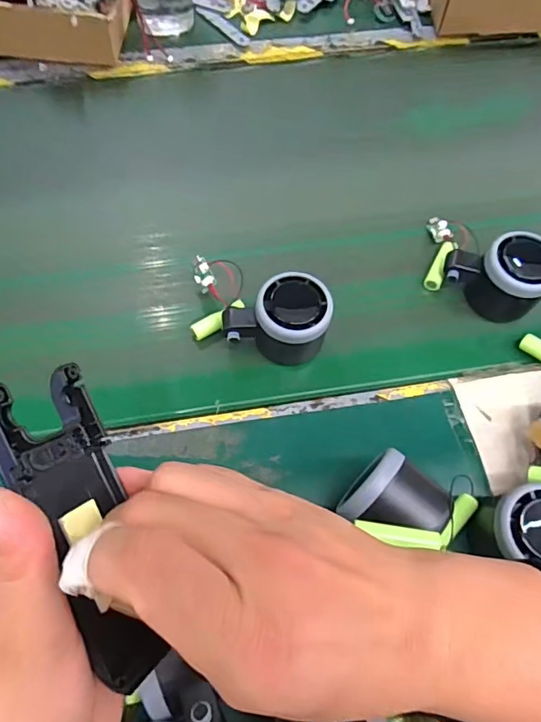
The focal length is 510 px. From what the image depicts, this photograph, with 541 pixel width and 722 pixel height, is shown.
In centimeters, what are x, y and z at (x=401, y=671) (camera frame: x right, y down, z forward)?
(4.0, 9.4, 15.0)

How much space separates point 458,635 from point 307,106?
533 millimetres

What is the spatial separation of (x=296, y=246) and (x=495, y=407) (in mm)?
224

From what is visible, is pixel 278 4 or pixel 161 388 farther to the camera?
pixel 278 4

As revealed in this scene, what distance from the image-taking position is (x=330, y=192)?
1.698ft

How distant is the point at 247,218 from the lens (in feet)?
1.635

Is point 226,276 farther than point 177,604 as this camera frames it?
Yes

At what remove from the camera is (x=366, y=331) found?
0.447 meters

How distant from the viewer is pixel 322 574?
146mm

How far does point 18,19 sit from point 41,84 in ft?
0.199

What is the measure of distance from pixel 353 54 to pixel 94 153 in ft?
1.031

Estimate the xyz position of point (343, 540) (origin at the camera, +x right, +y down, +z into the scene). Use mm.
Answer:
(24, 61, 168)

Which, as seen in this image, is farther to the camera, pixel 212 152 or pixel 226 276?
pixel 212 152

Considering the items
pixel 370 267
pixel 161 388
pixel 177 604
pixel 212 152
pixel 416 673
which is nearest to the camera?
pixel 177 604

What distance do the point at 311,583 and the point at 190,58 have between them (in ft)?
1.963

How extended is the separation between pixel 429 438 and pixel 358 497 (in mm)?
105

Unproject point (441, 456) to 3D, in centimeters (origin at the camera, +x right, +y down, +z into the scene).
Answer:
(12.7, 7.2, 38.1)

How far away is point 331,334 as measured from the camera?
43.8cm

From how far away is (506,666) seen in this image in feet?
0.507

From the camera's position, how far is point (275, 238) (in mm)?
492

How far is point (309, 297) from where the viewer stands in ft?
1.288

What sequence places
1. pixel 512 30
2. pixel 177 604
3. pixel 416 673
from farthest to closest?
1. pixel 512 30
2. pixel 416 673
3. pixel 177 604

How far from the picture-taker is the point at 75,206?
484mm
